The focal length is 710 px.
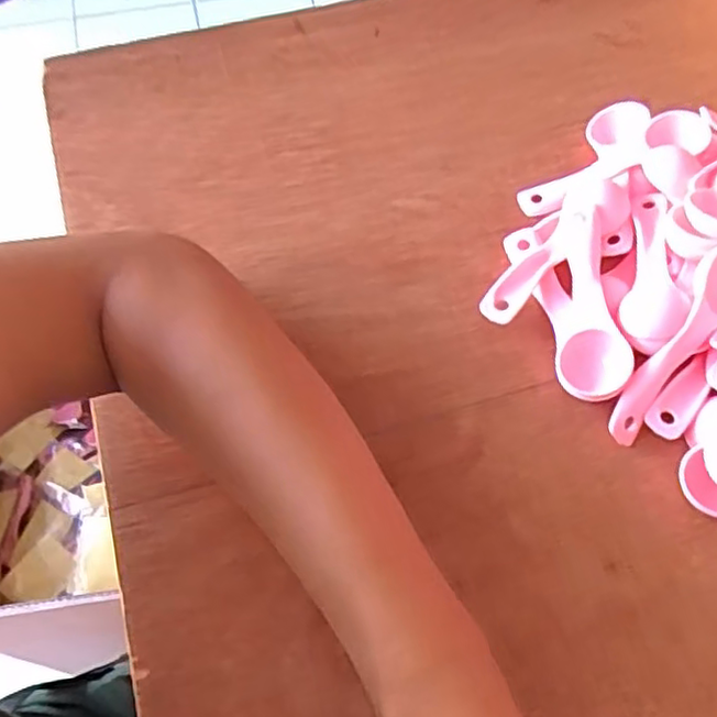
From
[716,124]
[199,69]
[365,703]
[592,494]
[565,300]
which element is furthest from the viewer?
[199,69]

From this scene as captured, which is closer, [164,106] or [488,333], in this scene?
[488,333]

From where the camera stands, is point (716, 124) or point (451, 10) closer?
point (716, 124)

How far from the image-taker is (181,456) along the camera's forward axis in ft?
1.200

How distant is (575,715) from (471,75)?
0.414m

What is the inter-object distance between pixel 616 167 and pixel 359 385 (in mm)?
208

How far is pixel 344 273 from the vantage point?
419 millimetres

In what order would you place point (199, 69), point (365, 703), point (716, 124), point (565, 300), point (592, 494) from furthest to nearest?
point (199, 69) > point (716, 124) > point (565, 300) > point (592, 494) > point (365, 703)

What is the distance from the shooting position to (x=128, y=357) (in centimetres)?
31.2

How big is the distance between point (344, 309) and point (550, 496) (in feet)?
0.506

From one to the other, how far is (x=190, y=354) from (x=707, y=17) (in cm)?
47.1

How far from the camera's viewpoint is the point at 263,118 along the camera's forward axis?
1.599 feet

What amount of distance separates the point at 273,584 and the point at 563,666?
0.455ft

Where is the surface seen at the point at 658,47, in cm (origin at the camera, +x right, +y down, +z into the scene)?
(21.6, -22.1, 51.5)

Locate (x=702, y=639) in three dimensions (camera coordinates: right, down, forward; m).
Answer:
(0.156, 0.128, 0.297)

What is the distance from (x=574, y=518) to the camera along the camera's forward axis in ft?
1.090

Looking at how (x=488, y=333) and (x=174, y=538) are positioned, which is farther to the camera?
(x=488, y=333)

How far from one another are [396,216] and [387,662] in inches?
11.15

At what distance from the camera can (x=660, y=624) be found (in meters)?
0.302

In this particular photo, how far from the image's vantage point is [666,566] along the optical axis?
31.6 centimetres

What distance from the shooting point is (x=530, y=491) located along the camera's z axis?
340 mm

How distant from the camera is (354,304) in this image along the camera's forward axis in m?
0.406

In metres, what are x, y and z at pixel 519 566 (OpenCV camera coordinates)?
(0.076, 0.099, 0.321)
